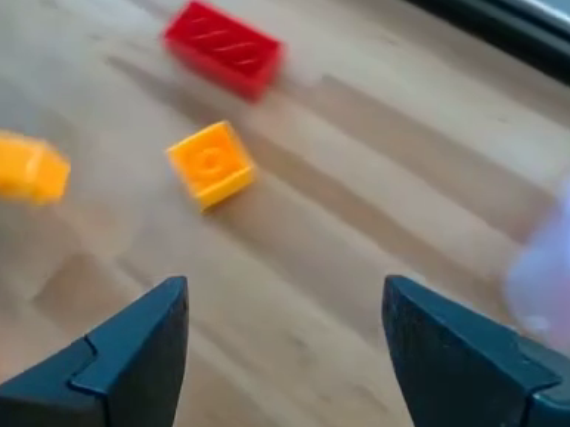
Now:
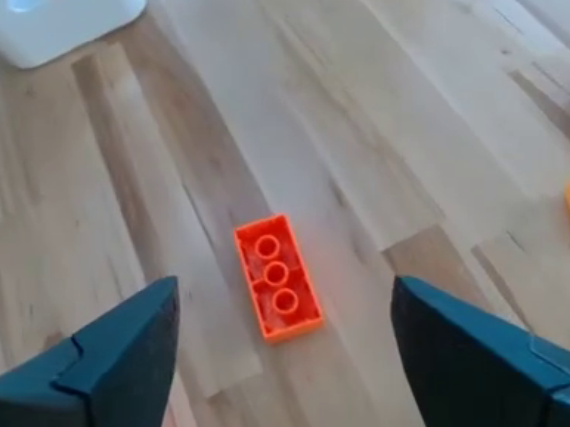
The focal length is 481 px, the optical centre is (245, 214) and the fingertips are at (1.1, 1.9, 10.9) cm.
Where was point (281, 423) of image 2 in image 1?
out of view
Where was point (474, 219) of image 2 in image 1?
[111, 228]
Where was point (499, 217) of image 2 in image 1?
[133, 217]
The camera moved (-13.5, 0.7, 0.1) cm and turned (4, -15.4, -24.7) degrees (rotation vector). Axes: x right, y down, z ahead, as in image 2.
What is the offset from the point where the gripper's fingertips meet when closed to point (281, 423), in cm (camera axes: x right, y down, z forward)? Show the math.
Same point in image 1: out of view, so can't triangulate
Depth ≈ 24.3 cm
Right of the camera = (x - centre x) · depth / focal length = (281 - 245) · 24.3 / 481 = 1.8 cm
Down from the camera = (y - centre y) · depth / focal length = (423 - 214) · 24.3 / 481 = 10.6 cm
From the fingertips = (right, down, depth) - fingertips = (1.8, 10.6, 24.3) - (1.1, 1.9, 10.9) = (0.7, 8.7, 13.4) cm
Between the fingers? no
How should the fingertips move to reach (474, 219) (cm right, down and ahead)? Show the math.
Same point in image 1: (111, 228)
Lens distortion: small
With the camera's turn undone = (111, 228) rotated by (-4, 15.4, 24.7) degrees = (239, 231)
Parallax in x = 239 - 474 = -235 px
Pixels from centre = 239 - 245 = -6 px
Depth = (focal length · move right - pixels from centre · move ahead) / parallax = (481 · (-13.5) - (-6) · 0.1) / (-235) = (-6493.5 - (-0.6)) / (-235) = -6492.9 / (-235) = 27.6 cm
Right of the camera = (x - centre x) · depth / focal length = (474 - 245) · 27.6 / 481 = 13.1 cm
Down from the camera = (y - centre y) · depth / focal length = (219 - 214) · 27.6 / 481 = 0.3 cm
From the fingertips = (right, down, depth) - fingertips = (13.1, 0.3, 27.6) - (1.1, 1.9, 10.9) = (12.0, -1.6, 16.7) cm
Between the fingers? no
